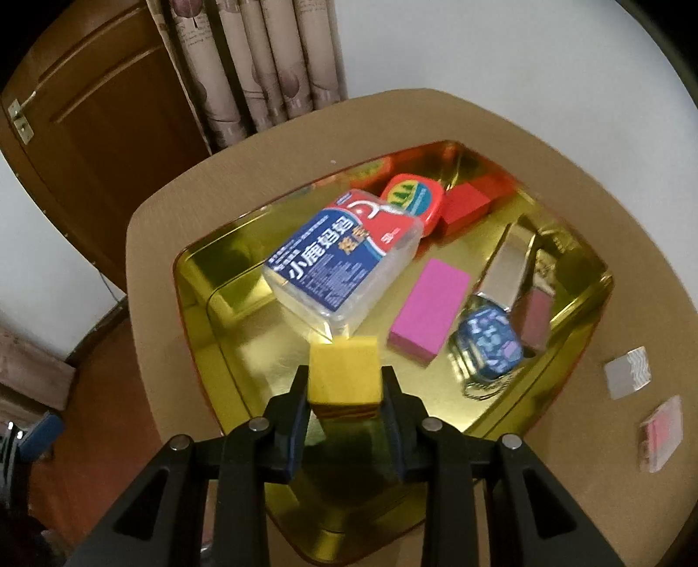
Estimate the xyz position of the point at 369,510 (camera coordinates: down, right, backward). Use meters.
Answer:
(0.124, 0.016, -0.115)

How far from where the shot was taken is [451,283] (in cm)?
16.7

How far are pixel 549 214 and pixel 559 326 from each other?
9.7 cm

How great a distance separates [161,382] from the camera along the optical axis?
0.155m

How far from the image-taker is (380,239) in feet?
0.539

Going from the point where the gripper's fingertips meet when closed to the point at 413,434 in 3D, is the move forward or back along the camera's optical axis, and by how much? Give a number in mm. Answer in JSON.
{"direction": "back", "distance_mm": 57}

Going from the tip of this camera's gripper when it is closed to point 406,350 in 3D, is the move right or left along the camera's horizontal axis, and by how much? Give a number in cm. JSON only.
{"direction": "right", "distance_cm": 3.9}

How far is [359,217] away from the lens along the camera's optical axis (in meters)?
0.174

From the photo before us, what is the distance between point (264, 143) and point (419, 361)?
1.057 feet

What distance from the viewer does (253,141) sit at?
313 mm

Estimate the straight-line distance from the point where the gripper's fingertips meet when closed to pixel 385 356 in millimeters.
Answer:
44

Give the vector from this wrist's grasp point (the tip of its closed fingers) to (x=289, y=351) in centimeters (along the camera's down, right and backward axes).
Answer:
(0.1, -3.5, -3.8)

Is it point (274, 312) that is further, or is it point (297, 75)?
point (297, 75)

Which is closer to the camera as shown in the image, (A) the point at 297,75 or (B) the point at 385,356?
(B) the point at 385,356

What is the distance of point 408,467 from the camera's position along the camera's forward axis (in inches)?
2.41

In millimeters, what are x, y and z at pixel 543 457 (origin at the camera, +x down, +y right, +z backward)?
(115, 140, -118)

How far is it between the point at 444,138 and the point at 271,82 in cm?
51.6

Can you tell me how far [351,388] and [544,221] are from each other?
22.1 centimetres

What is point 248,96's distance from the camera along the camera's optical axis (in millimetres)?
521

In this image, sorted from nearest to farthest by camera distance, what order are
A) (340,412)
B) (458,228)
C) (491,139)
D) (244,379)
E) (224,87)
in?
(340,412) < (244,379) < (458,228) < (491,139) < (224,87)

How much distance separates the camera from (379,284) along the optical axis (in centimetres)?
16.3

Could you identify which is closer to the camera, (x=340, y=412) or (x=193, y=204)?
(x=340, y=412)

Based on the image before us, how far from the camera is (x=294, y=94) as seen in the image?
58.2cm

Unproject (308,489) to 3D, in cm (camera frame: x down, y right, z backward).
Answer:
(11.4, -1.9, -12.3)

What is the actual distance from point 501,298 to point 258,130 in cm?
74.1

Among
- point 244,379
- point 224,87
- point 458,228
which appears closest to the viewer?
point 244,379

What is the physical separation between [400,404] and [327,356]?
0.036 meters
